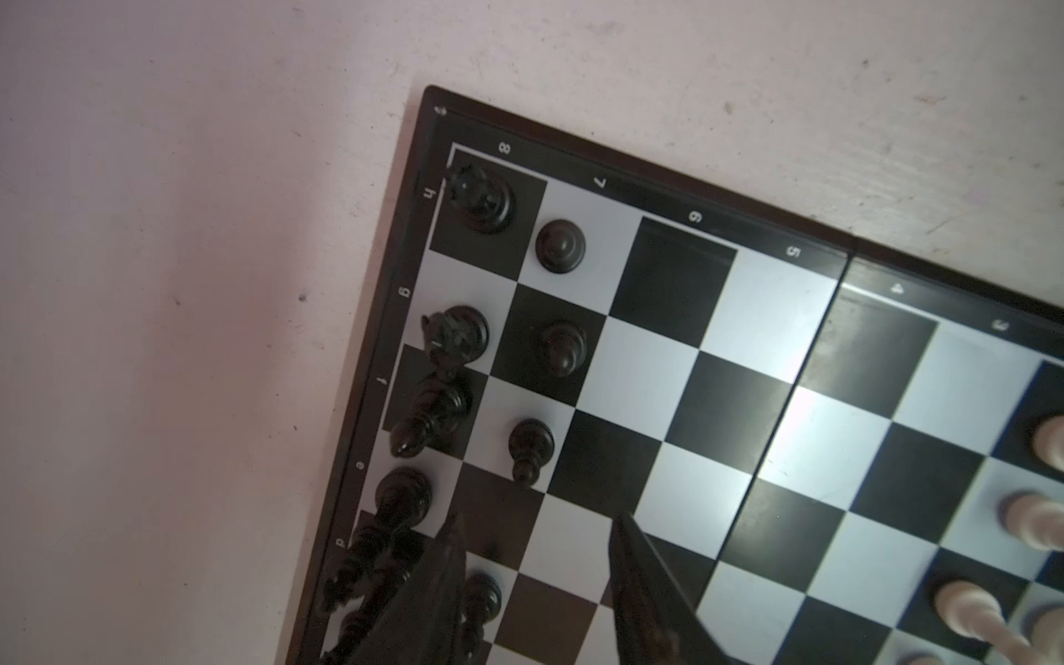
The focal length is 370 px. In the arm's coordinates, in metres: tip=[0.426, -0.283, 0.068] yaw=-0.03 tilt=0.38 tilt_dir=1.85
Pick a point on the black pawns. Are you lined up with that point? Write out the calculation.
Black pawns: pixel (531, 449)
Going straight down, the gripper lands at: (541, 479)
Offset right in the image ≈ -0.004 m
Offset up in the image ≈ 0.009 m
Image right, in the arm's axes = (cos(yaw), sin(yaw)) = (cos(-0.03), sin(-0.03)) = (1.000, -0.030)
Image up, in the arm's axes = (-sin(yaw), cos(yaw)) = (0.030, 1.000)
Move = offset right × image right + offset up × image up = -0.004 × (1.000, -0.030) + 0.009 × (0.030, 1.000) = (-0.004, 0.009) m
Goal = tip + move = (0.426, -0.283) + (-0.004, 0.009) = (0.422, -0.274) m
Length of the move = √((-0.004)² + 0.009²) = 0.010 m
Lined up (within 0.02 m)? 0.010 < 0.02, so yes
